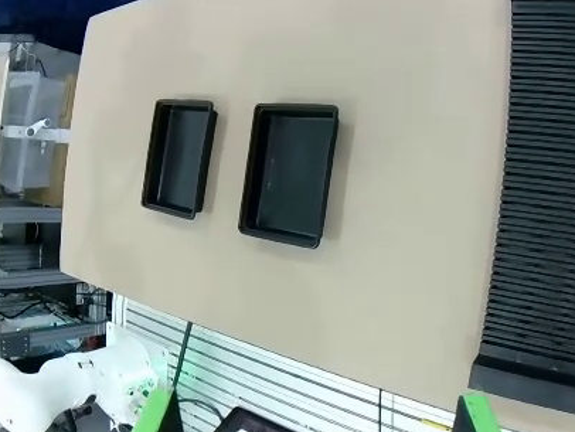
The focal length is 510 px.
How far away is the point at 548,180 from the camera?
1.635 ft

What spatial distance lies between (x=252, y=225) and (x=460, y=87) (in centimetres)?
34.9

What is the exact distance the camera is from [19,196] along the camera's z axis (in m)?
2.10

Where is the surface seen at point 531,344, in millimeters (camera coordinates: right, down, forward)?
(269, 139, 501)

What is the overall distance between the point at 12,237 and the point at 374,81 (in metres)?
2.42

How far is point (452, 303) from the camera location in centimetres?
57.8

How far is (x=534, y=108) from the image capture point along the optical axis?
0.51m

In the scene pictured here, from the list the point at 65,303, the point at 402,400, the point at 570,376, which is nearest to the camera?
the point at 570,376

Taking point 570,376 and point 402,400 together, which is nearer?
point 570,376

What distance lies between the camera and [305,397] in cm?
86.4

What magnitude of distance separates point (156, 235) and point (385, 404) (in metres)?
0.49

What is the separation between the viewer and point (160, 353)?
1.09m

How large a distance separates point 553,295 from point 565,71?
24.7cm

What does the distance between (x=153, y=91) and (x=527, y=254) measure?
27.75 inches

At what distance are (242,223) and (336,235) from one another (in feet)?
0.47

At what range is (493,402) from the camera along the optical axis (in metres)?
0.54

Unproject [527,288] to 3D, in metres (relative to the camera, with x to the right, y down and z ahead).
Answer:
(0.262, 0.075, 0.507)

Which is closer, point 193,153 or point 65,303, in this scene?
point 193,153

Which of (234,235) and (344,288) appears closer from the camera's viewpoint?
(344,288)

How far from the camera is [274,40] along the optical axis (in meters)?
0.75

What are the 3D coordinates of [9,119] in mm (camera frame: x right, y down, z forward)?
(-1246, -453, 2019)

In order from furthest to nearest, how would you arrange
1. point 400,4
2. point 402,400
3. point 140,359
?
point 140,359
point 402,400
point 400,4

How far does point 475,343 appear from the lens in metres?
0.56
